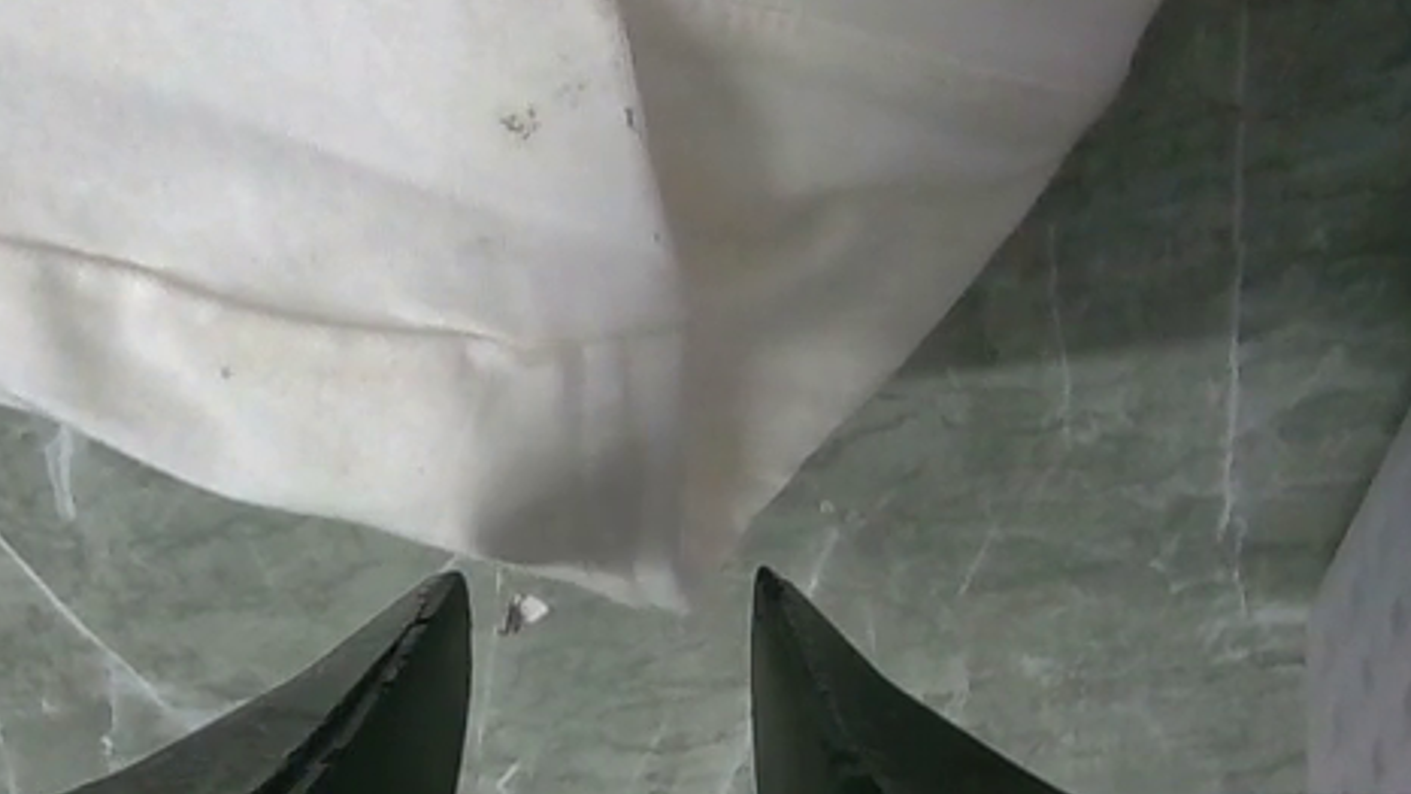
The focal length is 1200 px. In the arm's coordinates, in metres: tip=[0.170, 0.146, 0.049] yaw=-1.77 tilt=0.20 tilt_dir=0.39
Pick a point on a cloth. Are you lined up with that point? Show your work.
Cloth: pixel (452, 143)
Spot straight below the gripper: (622, 525)
Offset right in the picture ≈ -0.019 m
Offset up in the picture ≈ 0.049 m
Picture right, in the arm's axes = (cos(yaw), sin(yaw)) = (cos(-1.77), sin(-1.77)) = (-0.198, -0.980)
Picture up, in the arm's axes = (-sin(yaw), cos(yaw)) = (0.980, -0.198)
Move = offset right · picture right + offset up · picture up = -0.019 · (-0.198, -0.980) + 0.049 · (0.980, -0.198) = (0.052, 0.009) m
New position = tip + move = (0.170, 0.146) + (0.052, 0.009) = (0.222, 0.155) m
Length of the move = √(0.052² + 0.009²) = 0.053 m
Lined up (within 0.02 m)? 0.053 ≥ 0.02, so no
